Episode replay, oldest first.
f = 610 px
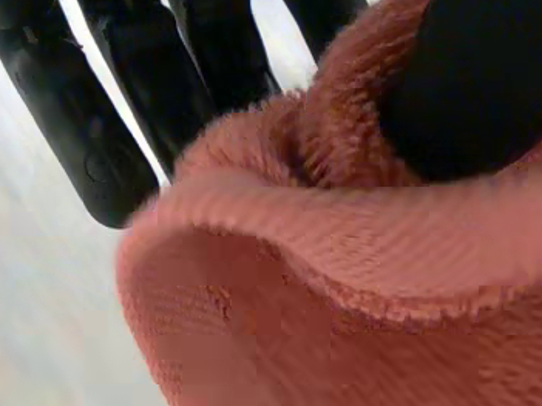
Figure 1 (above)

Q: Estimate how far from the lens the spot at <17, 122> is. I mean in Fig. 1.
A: 59.3 centimeters
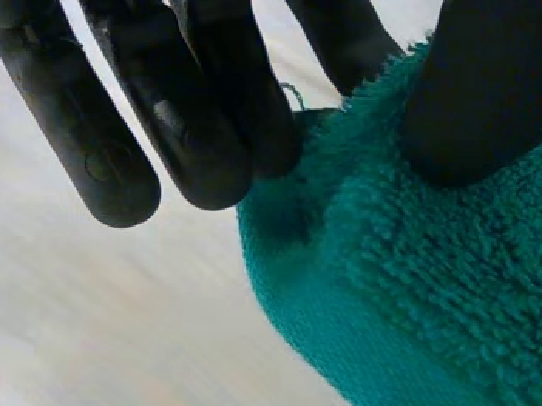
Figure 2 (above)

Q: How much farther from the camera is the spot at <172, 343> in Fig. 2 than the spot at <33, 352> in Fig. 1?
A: 8.1 centimeters
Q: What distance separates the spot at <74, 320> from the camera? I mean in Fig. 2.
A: 61.8 centimeters
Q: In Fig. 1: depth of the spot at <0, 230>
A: 54.4 centimeters
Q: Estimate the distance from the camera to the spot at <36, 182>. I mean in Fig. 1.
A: 56.5 centimeters
